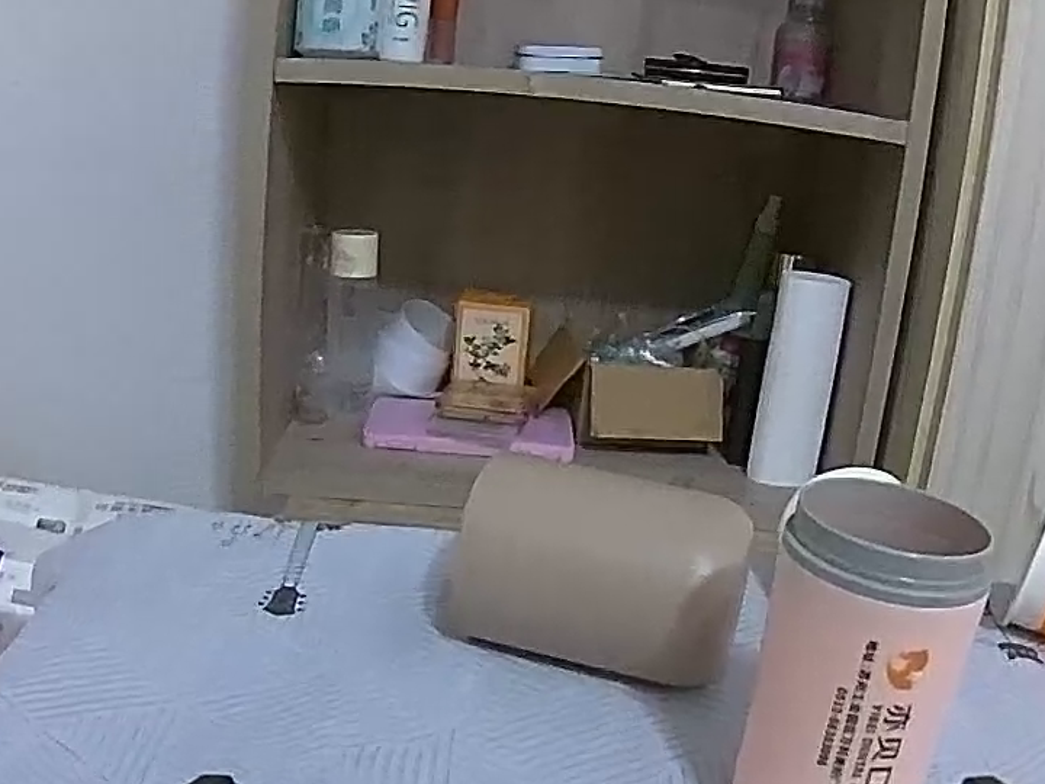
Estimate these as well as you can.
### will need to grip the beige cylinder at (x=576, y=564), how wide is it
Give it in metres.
0.073

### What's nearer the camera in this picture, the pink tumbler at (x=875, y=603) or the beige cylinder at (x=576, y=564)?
pink tumbler

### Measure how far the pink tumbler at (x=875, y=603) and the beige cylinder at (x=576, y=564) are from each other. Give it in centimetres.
14.6

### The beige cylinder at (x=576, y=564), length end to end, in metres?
0.108

